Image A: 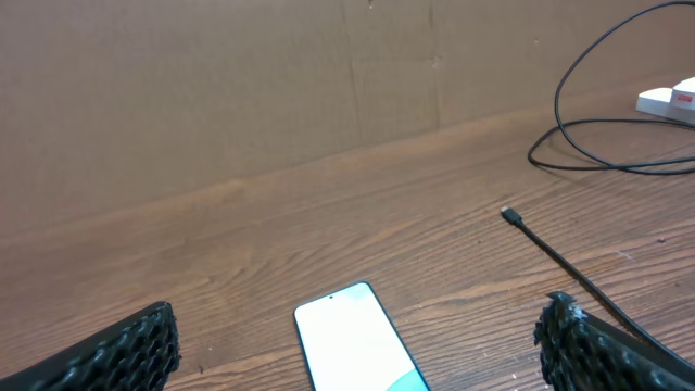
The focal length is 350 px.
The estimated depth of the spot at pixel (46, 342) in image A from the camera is 34.9 cm.
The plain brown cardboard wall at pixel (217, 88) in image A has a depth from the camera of 55.2 cm.
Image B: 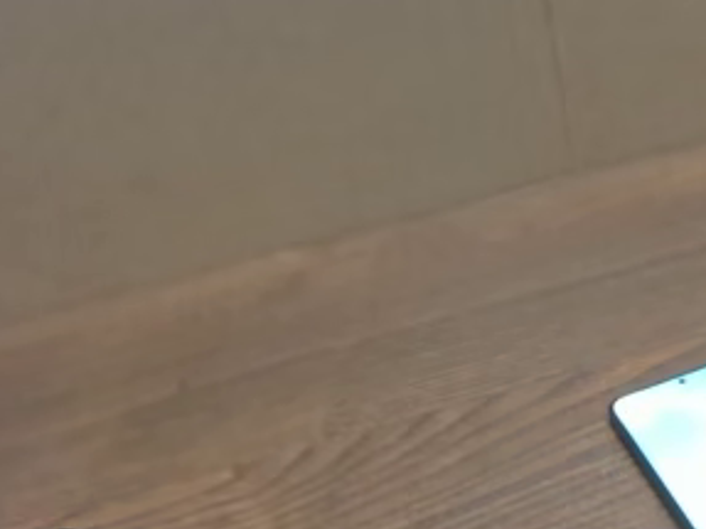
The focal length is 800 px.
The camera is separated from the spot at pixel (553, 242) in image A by 34.7 cm.
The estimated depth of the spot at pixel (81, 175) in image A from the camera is 56.2 cm.
